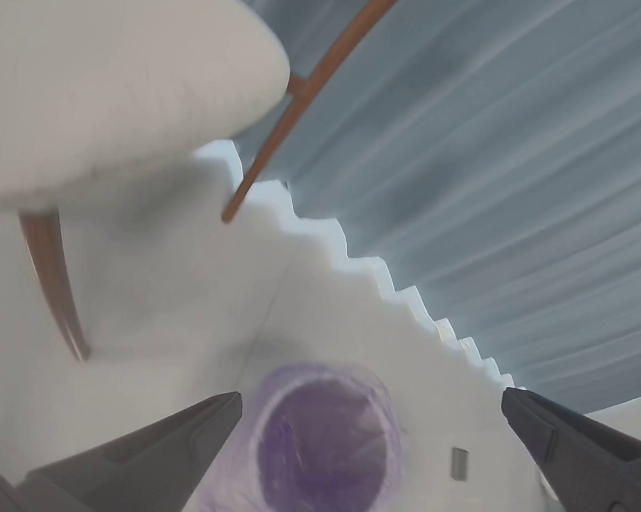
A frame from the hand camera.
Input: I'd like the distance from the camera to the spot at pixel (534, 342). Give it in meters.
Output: 0.884 m
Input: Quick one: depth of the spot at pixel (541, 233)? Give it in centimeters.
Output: 62.5 cm
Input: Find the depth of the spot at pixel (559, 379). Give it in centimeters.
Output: 96.9 cm
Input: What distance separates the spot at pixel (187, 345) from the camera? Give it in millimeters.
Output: 491 mm
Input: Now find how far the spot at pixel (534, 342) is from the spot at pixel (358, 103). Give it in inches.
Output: 43.1 in
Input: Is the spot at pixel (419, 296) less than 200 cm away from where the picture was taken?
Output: yes
